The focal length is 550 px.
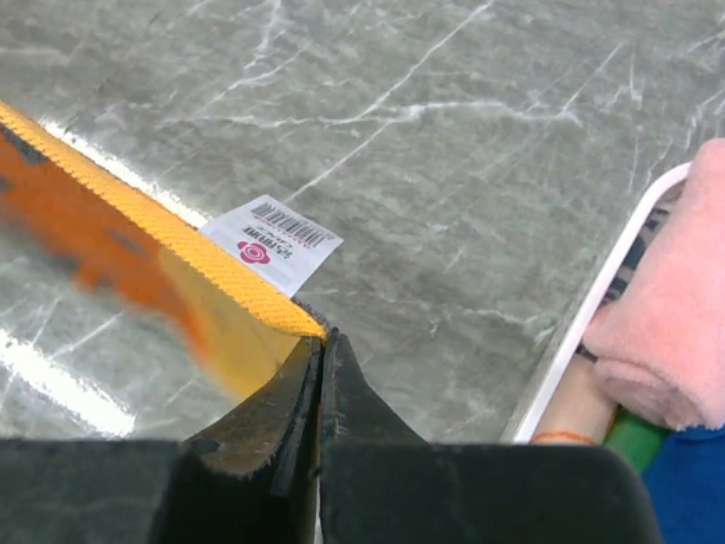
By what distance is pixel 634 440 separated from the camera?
0.372 metres

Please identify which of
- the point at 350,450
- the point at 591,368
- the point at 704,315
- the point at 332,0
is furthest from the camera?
the point at 332,0

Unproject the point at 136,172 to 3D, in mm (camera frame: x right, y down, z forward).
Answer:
(-182, -80, 431)

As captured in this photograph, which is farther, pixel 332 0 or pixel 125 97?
pixel 332 0

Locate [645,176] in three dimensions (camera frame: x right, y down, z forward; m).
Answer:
(0.249, -0.084, 0.486)

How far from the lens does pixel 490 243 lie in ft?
1.501

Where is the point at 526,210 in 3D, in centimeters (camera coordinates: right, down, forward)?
(13.8, -5.2, 46.6)

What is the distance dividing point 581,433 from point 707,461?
0.243 ft

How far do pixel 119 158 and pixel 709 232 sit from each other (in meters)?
0.424

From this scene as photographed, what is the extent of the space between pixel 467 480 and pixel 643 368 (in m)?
0.331

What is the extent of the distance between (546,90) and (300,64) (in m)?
0.219

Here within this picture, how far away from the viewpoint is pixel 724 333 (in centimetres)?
31.6

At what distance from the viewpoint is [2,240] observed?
41.0 centimetres

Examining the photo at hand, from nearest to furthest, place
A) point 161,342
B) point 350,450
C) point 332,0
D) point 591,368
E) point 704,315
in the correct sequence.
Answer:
1. point 350,450
2. point 704,315
3. point 591,368
4. point 161,342
5. point 332,0

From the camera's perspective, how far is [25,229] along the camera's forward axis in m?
0.411

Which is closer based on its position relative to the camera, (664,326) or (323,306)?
(664,326)

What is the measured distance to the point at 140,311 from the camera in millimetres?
414

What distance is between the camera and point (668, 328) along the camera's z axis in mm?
319

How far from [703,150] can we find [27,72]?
20.33 inches

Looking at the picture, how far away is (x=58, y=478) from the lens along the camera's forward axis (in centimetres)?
3.2

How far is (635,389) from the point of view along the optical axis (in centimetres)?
33.6

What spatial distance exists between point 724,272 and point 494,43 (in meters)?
0.279

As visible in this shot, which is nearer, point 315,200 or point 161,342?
point 161,342
